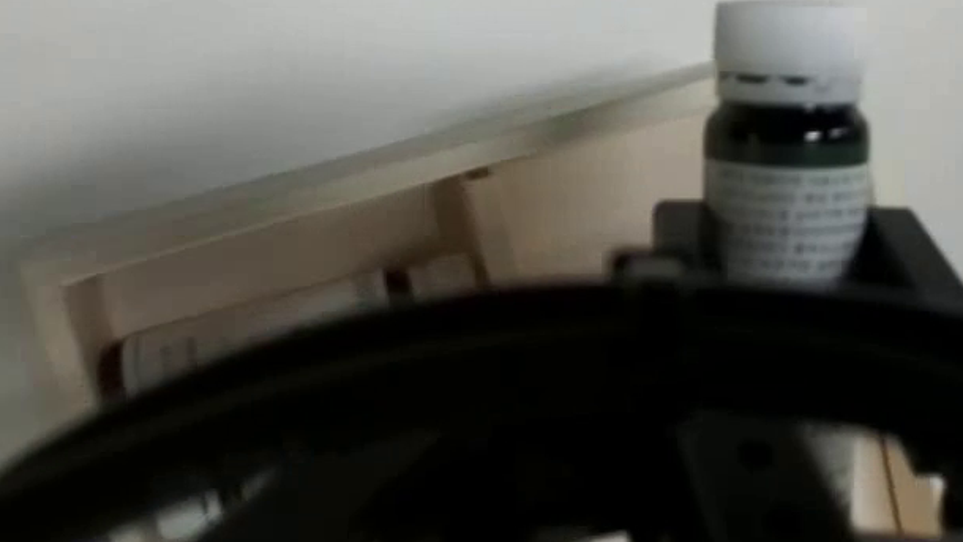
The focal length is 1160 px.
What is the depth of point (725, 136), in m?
0.157
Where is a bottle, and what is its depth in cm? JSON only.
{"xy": [783, 133], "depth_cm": 15.3}
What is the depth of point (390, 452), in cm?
10.3
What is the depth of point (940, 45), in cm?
28.1
